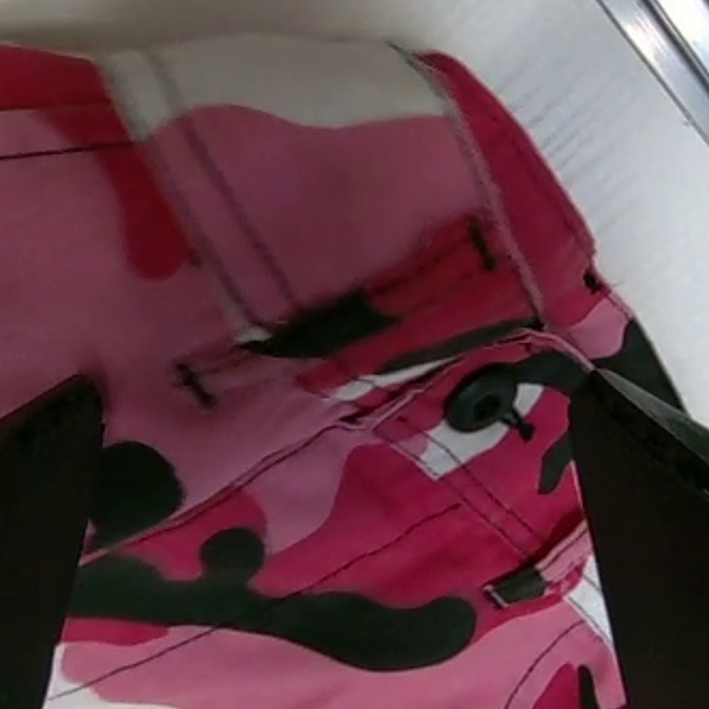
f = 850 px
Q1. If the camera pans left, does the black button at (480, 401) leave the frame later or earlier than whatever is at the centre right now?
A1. Earlier

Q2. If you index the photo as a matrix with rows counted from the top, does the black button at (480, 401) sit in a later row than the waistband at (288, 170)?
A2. Yes

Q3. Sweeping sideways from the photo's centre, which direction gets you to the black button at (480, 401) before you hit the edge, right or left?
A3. Right

